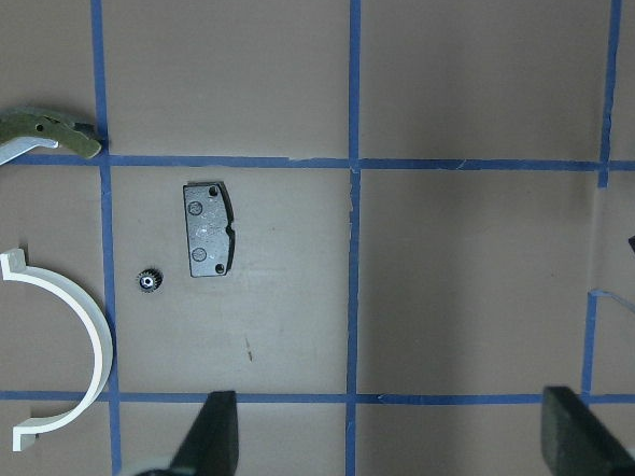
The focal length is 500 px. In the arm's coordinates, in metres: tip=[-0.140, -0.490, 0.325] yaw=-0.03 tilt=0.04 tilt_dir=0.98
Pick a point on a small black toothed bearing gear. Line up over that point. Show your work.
Small black toothed bearing gear: pixel (149, 279)
Where the gripper would land: (355, 251)
Offset right in the picture ≈ -0.201 m
Offset up in the picture ≈ -0.022 m
Picture right, in the arm's axes = (cos(yaw), sin(yaw)) = (cos(-0.03), sin(-0.03)) = (1.000, -0.030)
Picture up, in the arm's axes = (-sin(yaw), cos(yaw)) = (0.030, 1.000)
Move = offset right * picture right + offset up * picture up = -0.201 * (1.000, -0.030) + (-0.022) * (0.030, 1.000) = (-0.202, -0.016) m
New position = tip + move = (-0.140, -0.490) + (-0.202, -0.016) = (-0.342, -0.506) m
Distance to move = sqrt((-0.202)^2 + (-0.016)^2) = 0.203 m
Lined up already (within 0.02 m)? 0.203 >= 0.02, so no
